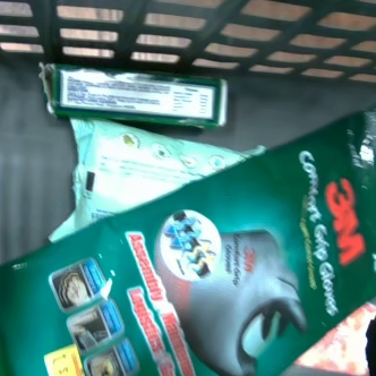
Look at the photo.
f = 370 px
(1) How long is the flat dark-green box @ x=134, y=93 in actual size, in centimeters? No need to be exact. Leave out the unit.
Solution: 10
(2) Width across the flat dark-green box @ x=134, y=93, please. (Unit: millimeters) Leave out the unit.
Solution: 25
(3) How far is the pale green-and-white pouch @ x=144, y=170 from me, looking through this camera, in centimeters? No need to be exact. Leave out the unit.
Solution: 21
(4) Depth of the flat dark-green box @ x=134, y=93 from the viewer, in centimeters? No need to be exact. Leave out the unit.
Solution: 20
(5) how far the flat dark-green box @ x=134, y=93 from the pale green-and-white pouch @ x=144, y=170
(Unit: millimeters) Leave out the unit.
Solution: 42
